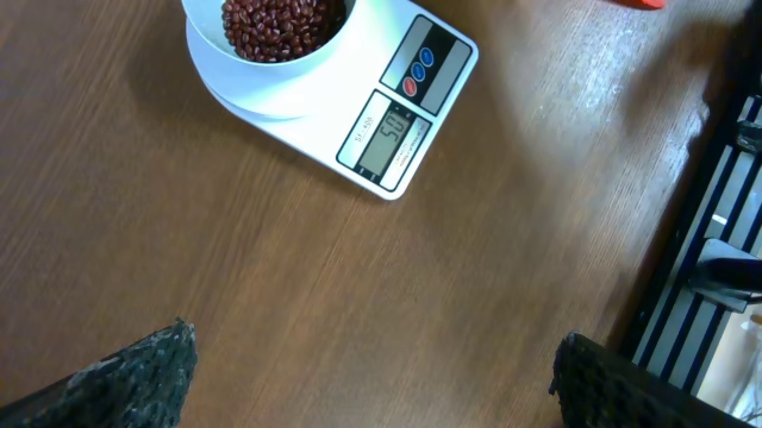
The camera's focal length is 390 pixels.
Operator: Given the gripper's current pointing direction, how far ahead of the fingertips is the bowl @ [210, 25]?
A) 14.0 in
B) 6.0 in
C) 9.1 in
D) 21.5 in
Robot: C
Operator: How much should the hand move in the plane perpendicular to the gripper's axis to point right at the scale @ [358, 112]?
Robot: Left 0.7 in, up 0.3 in.
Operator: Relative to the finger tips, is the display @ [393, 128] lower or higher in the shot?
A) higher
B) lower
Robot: A
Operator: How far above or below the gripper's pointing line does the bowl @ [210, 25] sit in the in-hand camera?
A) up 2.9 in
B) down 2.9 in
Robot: A
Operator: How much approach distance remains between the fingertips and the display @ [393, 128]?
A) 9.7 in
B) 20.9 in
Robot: A
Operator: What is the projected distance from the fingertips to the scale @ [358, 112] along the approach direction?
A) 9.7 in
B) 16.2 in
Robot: A
